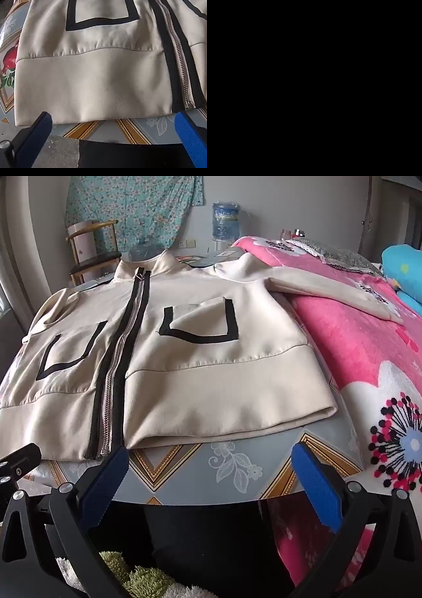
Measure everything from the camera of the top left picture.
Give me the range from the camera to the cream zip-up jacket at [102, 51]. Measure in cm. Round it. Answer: The cream zip-up jacket at [102, 51] sits about 19cm away.
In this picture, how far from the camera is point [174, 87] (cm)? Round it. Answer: I'd say 18cm.
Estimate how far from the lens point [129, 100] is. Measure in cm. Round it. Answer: 17cm.
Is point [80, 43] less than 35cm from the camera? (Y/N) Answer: Y
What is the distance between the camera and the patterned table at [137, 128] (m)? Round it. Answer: It's 0.18m away.
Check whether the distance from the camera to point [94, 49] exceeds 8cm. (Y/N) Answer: Y
